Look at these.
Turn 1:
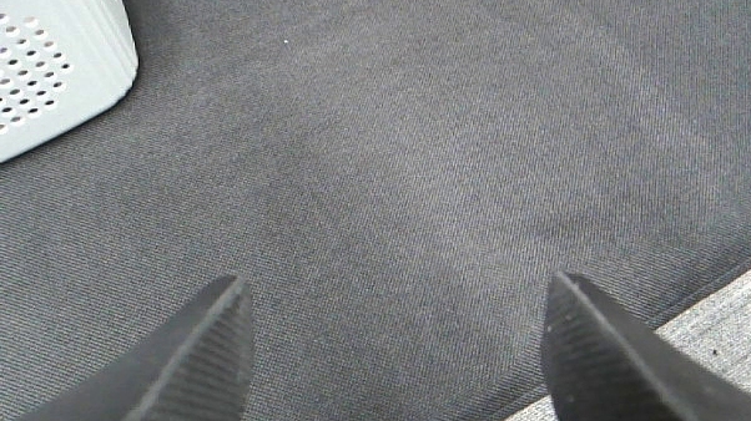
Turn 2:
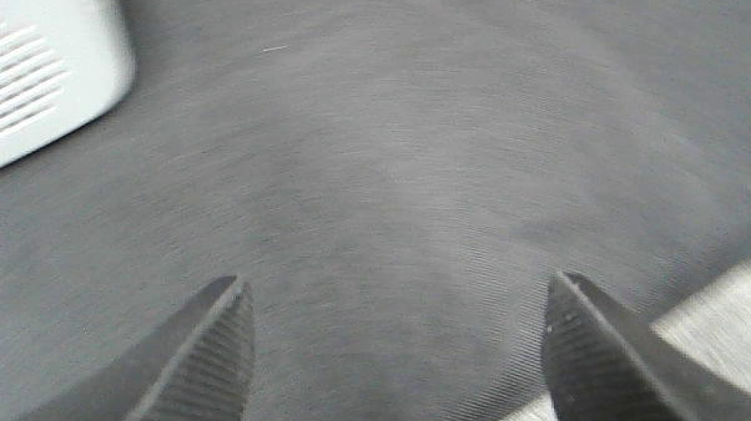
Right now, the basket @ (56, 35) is 30.8 centimeters from the gripper tips.
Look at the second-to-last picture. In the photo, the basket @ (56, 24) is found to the left of the gripper.
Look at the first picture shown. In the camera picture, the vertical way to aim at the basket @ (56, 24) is up.
